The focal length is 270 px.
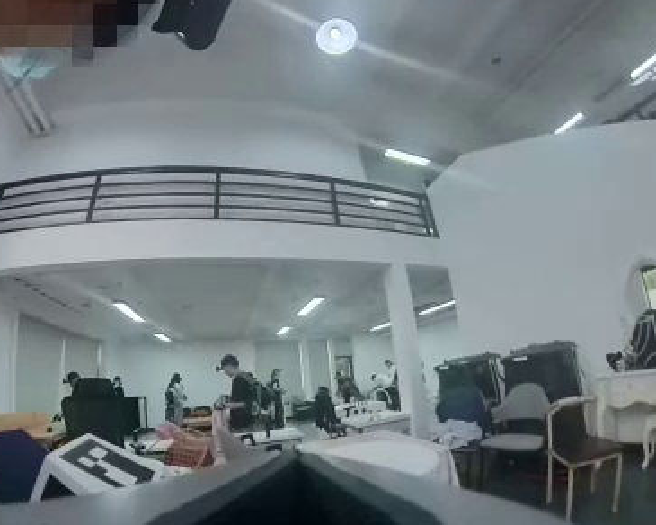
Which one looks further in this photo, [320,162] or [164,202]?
[320,162]

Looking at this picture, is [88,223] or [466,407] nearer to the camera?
[466,407]

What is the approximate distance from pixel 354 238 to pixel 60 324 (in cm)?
553.8

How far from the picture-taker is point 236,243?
282.9cm

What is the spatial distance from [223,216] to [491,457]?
3.643 metres

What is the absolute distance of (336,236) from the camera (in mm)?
3270

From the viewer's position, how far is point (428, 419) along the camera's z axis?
2707 mm

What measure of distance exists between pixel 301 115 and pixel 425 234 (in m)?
2.652

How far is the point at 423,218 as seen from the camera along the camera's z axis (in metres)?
4.135

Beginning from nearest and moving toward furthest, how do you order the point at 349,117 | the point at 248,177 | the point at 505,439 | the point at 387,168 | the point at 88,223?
the point at 505,439
the point at 88,223
the point at 248,177
the point at 349,117
the point at 387,168

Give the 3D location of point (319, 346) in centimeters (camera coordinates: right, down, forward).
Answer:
(-24.6, 235.9, 743.8)

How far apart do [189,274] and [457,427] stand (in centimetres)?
342.2

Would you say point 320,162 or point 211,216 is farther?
point 320,162

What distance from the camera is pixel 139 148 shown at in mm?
3091

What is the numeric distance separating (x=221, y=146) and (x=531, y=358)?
412.8cm

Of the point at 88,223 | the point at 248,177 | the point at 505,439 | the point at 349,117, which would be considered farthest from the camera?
the point at 349,117

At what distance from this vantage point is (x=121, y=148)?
3006mm

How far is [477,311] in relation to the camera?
3.087 m

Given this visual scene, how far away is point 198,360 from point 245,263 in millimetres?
4798

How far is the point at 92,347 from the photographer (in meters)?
4.872

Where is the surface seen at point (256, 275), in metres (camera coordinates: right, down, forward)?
(-0.986, 0.168, 3.671)

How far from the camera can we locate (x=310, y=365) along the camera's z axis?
7.122 metres

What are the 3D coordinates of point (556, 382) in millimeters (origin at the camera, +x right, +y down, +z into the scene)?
(1704, 778, 1551)
